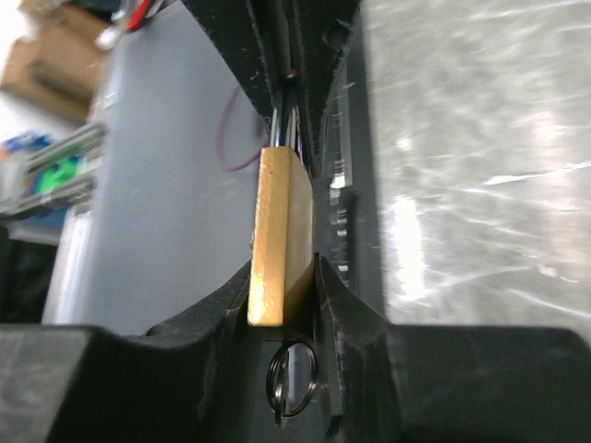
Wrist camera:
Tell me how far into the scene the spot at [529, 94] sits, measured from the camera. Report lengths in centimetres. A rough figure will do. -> Roughly 33 centimetres from the viewpoint.
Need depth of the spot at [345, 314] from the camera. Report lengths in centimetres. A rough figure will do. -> I'd say 9 centimetres.
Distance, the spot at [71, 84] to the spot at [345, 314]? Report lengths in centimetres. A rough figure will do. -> 247 centimetres or so.
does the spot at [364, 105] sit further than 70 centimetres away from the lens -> No.
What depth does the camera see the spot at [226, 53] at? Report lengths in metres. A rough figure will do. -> Around 0.12 metres.
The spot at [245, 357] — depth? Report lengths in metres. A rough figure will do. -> That's 0.10 metres.
